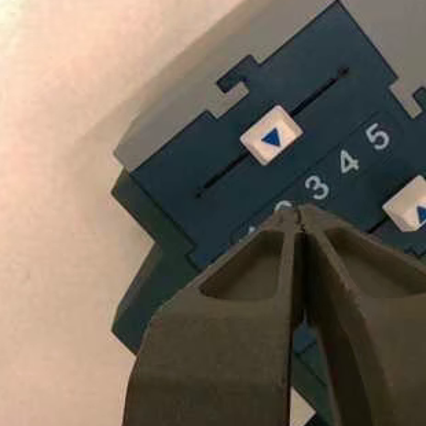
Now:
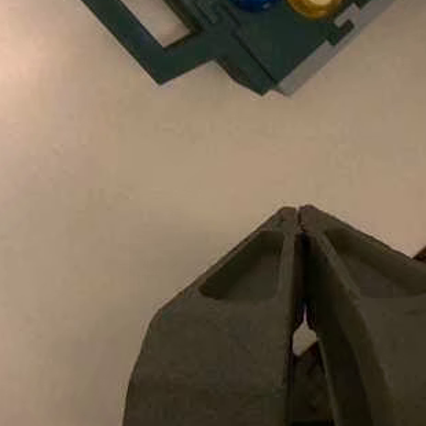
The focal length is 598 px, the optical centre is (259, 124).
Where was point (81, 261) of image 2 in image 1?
out of view
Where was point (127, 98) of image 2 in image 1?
hidden
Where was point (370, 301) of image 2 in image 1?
on the gripper
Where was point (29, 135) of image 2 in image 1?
out of view
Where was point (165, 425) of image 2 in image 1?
on the gripper
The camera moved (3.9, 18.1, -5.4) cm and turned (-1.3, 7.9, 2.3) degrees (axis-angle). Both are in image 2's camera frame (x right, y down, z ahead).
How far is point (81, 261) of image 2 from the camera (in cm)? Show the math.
Match in image 1: out of view, so can't triangulate
Estimated depth ≈ 40.4 cm
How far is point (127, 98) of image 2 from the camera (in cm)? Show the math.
Match in image 1: hidden, so can't triangulate
Estimated depth ≈ 39.2 cm
